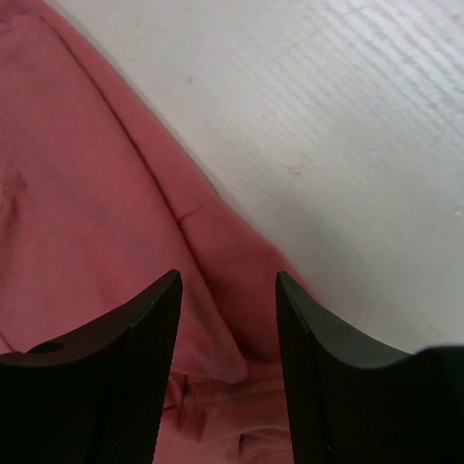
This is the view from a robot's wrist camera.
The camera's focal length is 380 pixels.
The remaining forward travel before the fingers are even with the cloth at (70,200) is 2.3 in.
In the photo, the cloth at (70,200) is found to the left of the gripper.
